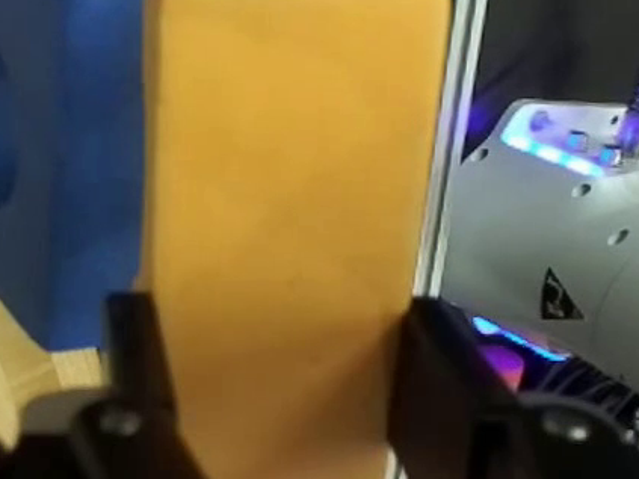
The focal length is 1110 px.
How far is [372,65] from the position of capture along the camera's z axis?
0.518 feet

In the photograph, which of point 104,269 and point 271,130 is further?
point 104,269

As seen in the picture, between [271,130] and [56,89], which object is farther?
[56,89]

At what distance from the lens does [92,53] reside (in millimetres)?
195

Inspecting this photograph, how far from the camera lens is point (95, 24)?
193mm

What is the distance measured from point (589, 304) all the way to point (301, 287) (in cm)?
62.8

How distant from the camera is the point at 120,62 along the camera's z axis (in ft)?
0.648

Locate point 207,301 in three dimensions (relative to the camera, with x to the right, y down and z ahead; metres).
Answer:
(-0.016, 0.009, 0.164)

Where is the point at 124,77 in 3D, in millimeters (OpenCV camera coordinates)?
(-35, -30, 199)

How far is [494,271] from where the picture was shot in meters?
0.823

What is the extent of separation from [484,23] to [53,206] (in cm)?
62.2

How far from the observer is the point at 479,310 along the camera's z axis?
864mm

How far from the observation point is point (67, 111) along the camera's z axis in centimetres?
19.8

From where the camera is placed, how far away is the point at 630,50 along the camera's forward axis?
0.873 metres

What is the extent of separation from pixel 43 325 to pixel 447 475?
0.324 feet

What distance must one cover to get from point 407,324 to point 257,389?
2.4 centimetres

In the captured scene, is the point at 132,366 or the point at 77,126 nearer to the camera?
the point at 132,366

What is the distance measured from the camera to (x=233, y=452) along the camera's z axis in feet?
0.567

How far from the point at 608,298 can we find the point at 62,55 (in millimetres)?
611

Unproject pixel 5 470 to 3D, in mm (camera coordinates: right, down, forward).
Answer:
(-33, 25, 115)
